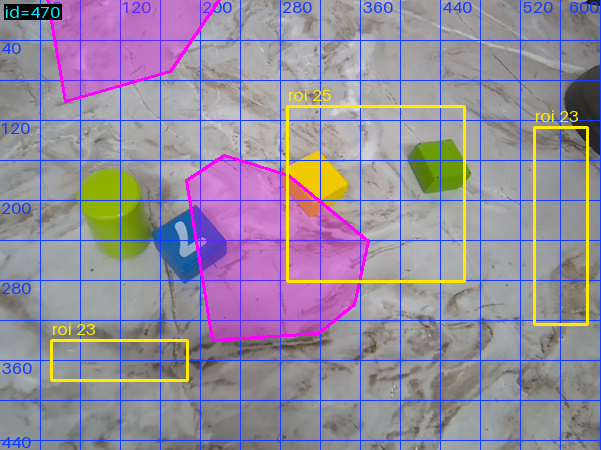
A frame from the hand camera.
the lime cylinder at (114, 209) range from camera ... 7 inches.
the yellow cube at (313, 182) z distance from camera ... 9 inches.
